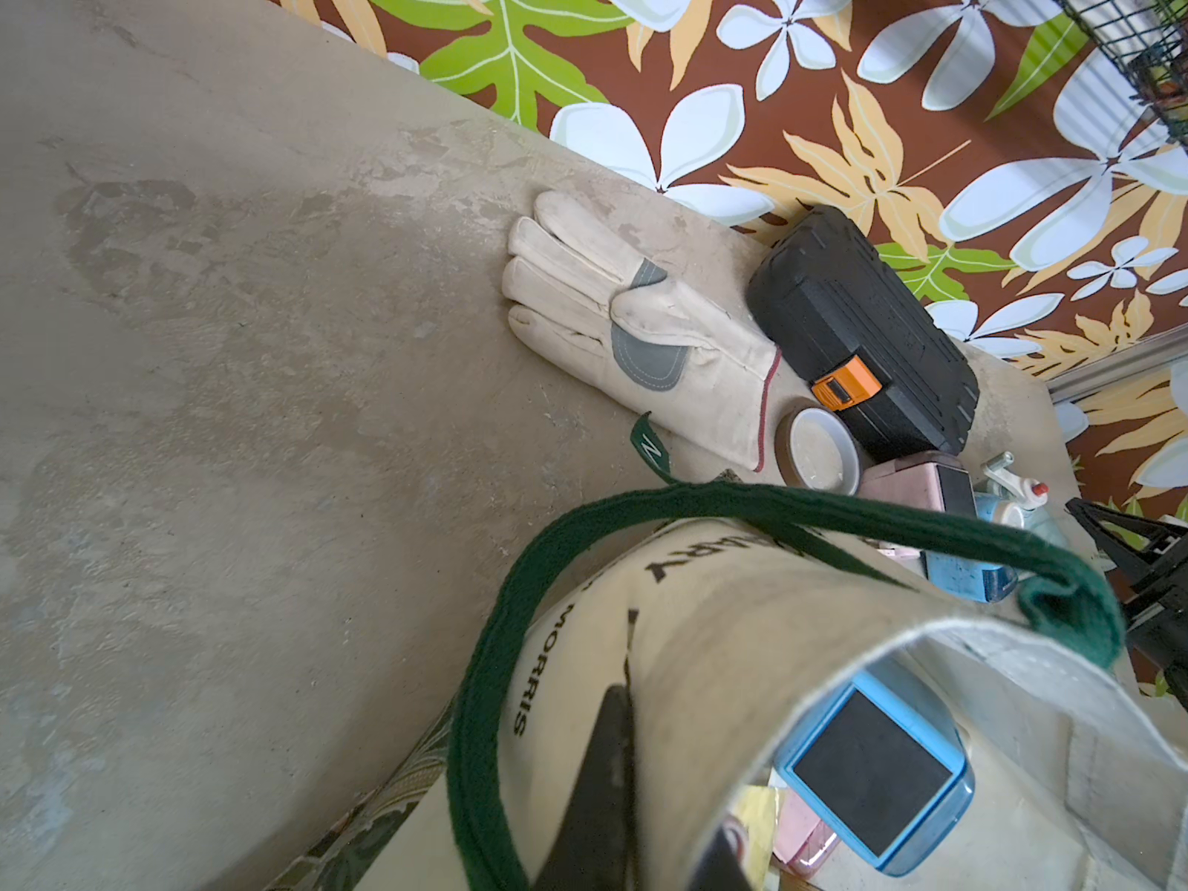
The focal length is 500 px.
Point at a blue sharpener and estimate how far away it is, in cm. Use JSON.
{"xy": [872, 759], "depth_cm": 19.3}
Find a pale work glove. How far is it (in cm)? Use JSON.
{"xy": [622, 324], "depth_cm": 38.5}
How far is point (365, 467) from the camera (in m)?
0.280
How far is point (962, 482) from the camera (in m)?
0.415
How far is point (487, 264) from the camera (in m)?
0.359
